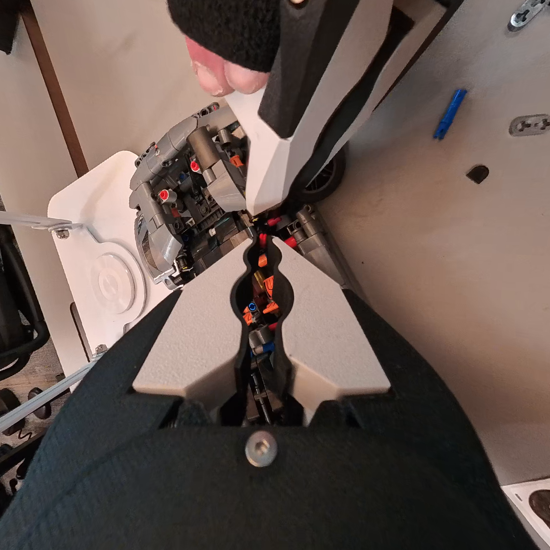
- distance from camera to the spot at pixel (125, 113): 8.8 inches
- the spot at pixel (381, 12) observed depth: 2.6 inches
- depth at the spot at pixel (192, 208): 7.0 inches
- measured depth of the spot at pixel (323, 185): 6.4 inches
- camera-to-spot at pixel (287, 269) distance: 4.2 inches
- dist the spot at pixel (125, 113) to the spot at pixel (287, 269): 9.1 inches
